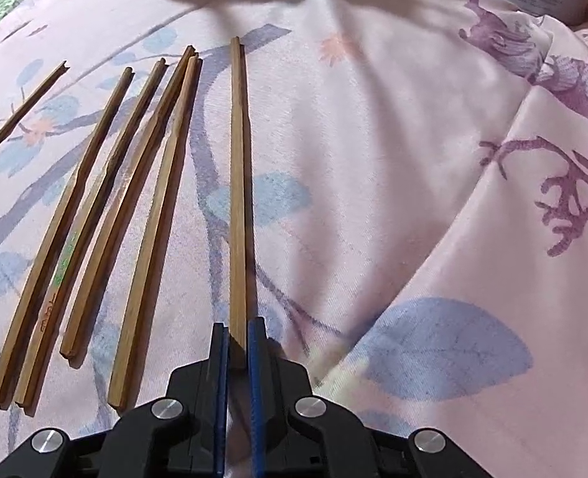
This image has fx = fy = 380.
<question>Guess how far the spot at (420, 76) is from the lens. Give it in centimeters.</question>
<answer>19.4 centimetres.</answer>
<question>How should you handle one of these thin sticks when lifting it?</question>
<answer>Grip it gently but firmly near its middle so it stays balanced and doesn't roll or snap.</answer>
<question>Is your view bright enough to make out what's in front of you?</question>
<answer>Yes, the scene is well lit, and the main items are easy to make out.</answer>
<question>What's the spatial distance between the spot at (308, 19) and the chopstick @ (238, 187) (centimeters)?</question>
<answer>14.9 centimetres.</answer>
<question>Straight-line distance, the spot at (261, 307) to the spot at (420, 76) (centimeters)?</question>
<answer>15.4 centimetres.</answer>
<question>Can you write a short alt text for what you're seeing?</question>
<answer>Several thin wooden sticks lie on a pale patterned cloth, with a black gripper at the bottom of the view.</answer>
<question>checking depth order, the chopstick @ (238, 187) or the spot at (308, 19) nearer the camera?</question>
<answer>The chopstick @ (238, 187).</answer>
